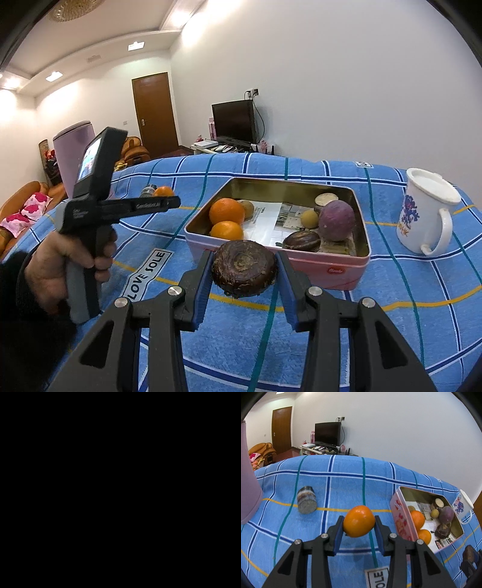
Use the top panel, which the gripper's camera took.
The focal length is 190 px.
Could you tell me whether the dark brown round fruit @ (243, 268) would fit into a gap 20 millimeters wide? no
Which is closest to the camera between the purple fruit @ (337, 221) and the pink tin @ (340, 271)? Looks like the pink tin.
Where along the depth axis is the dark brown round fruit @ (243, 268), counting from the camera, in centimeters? It's 10.2 centimeters away.
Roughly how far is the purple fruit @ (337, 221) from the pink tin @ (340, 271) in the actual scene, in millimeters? It's about 67 millimeters.
